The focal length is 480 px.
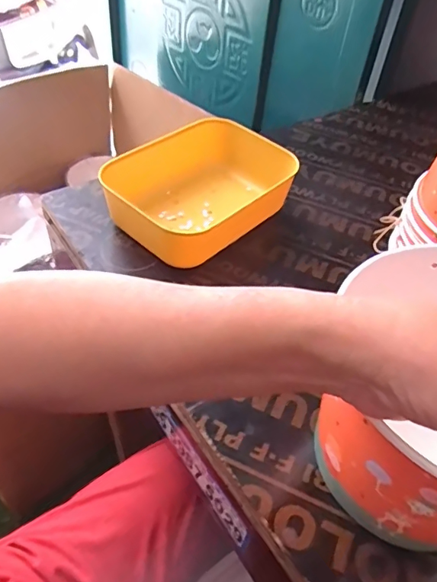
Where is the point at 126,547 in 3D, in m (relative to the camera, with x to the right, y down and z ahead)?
(-0.093, 0.262, 0.483)

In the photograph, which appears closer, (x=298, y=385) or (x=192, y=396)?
(x=298, y=385)

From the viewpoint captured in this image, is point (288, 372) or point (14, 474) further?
point (14, 474)

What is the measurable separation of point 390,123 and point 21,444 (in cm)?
82.9

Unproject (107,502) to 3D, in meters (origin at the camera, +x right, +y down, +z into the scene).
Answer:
(-0.120, 0.228, 0.511)

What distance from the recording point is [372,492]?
27.2 centimetres

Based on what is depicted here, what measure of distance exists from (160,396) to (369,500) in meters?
0.14

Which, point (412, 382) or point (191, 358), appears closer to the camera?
point (412, 382)

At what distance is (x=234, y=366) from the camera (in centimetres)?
22.6

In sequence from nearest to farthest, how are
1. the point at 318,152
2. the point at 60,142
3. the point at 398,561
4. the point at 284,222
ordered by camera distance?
1. the point at 398,561
2. the point at 284,222
3. the point at 318,152
4. the point at 60,142

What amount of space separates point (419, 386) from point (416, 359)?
1.2 centimetres

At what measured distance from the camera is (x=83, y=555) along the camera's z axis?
0.47 meters

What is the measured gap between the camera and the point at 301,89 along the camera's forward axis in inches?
33.05

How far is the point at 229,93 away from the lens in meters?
0.97

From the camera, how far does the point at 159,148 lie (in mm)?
515

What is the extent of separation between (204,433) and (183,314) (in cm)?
16.7

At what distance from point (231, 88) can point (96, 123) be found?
1.246 feet

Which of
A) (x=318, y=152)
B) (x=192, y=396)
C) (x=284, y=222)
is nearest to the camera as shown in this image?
(x=192, y=396)

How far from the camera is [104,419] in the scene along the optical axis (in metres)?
0.93

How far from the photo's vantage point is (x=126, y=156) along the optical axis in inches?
19.51

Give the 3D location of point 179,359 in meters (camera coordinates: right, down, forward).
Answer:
(-0.019, 0.034, 0.232)

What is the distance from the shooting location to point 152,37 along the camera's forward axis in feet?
3.97

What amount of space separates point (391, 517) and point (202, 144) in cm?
41.4
